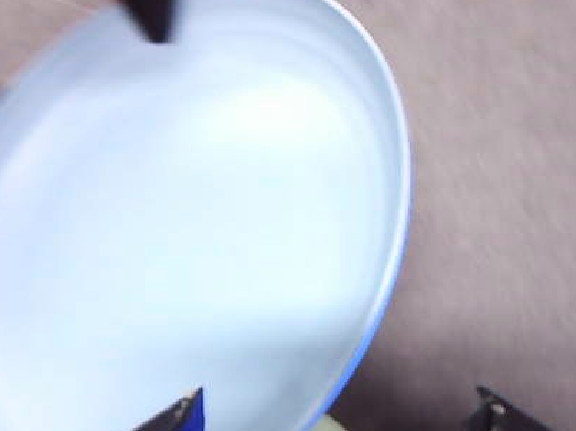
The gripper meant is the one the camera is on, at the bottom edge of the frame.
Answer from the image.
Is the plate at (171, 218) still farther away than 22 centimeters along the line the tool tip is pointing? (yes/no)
no

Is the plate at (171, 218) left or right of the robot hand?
It's left for the plate at (171, 218).

